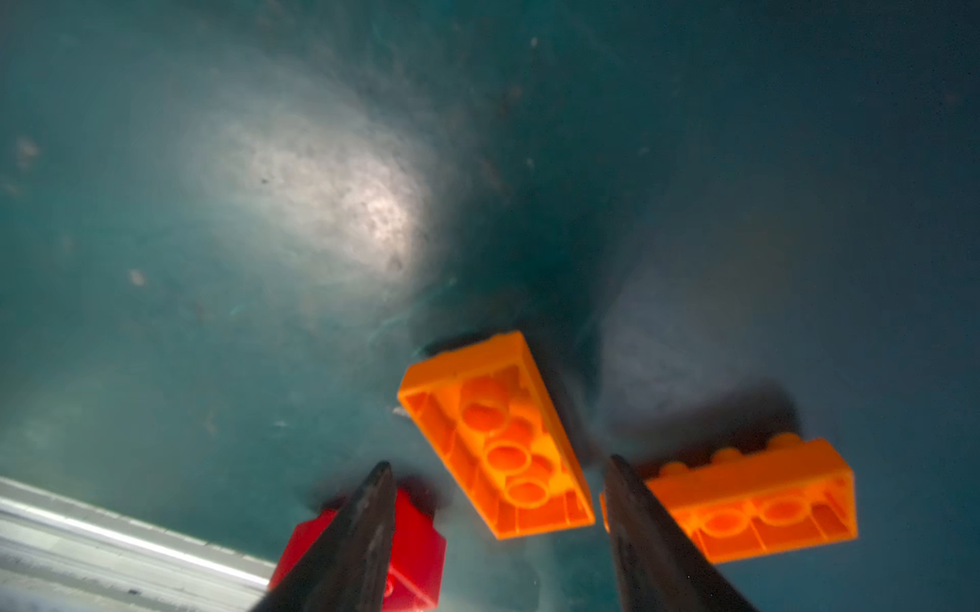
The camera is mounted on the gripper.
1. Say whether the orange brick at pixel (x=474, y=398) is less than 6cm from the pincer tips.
yes
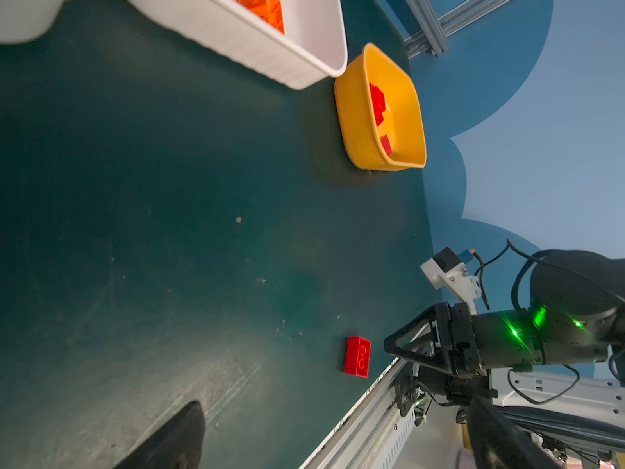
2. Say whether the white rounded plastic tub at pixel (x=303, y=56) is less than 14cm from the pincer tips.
no
